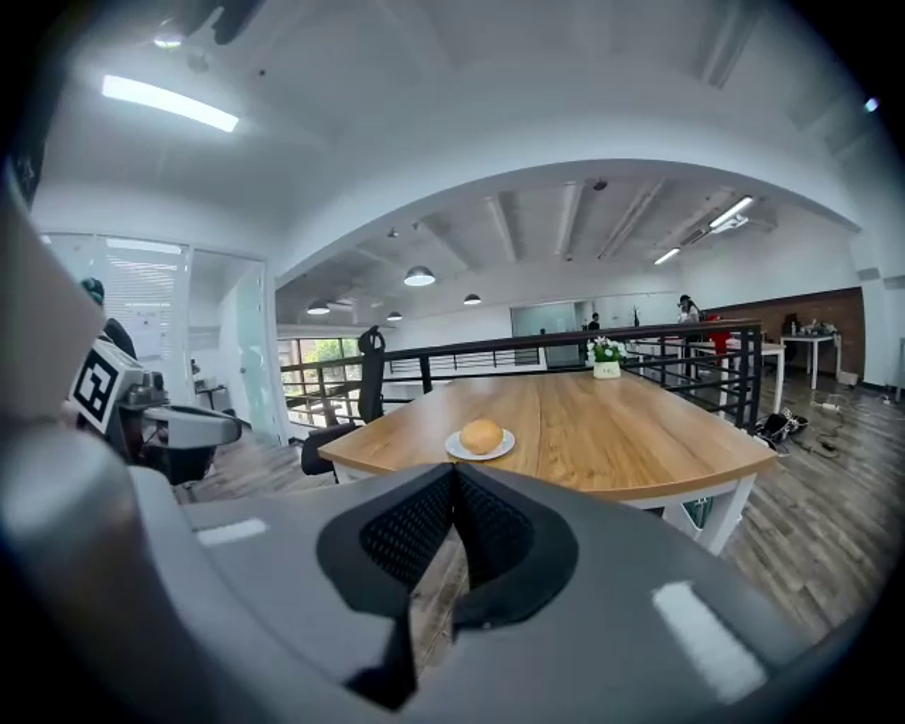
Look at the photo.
Prompt: What distance separates the small potted plant from the camera?
Response: 82.4 cm

Prompt: Set the gripper width for the round golden bun: how wide is it?
Response: 7.4 cm

Prompt: From the camera, how far is the round golden bun?
Response: 40.3 cm

